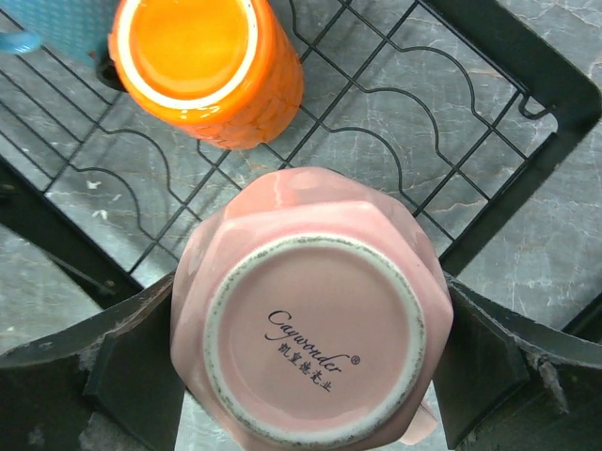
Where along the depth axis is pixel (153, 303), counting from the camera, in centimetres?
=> 10.3 centimetres
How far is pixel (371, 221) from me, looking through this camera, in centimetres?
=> 8.8 centimetres
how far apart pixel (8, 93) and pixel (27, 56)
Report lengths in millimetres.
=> 33 millimetres
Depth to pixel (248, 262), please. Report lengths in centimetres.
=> 8.1 centimetres
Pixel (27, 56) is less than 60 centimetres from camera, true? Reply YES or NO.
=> YES
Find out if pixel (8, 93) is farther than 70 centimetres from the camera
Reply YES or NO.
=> NO
